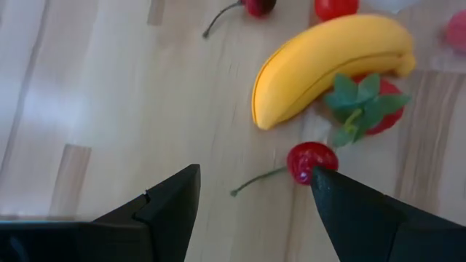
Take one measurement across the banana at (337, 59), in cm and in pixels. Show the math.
Real size ≈ 8.8 cm
Edge pixels: (252, 92), (408, 32)
Size in the image = √((408 − 252)² + (92 − 32)²) = 167 px
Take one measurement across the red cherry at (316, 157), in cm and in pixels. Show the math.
Real size ≈ 2.6 cm
Edge pixels: (289, 172), (331, 149)
Size in the image = √((331 − 289)² + (172 − 149)²) = 48 px
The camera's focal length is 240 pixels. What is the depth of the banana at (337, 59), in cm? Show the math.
Depth = focal length × real size ÷ size in the image = 240 × 8.8 ÷ 167 = 12.6 cm
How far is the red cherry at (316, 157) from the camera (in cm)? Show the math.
Depth = focal length × real size ÷ size in the image = 240 × 2.6 ÷ 48 = 13.0 cm
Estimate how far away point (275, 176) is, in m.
0.144
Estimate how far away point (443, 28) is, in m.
0.141
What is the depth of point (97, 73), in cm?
17.4
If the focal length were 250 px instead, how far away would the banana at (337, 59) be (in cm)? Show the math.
Depth = focal length × real size ÷ size in the image = 250 × 8.8 ÷ 167 = 13.2 cm
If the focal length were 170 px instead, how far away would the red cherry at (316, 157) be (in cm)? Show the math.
Depth = focal length × real size ÷ size in the image = 170 × 2.6 ÷ 48 = 9.2 cm
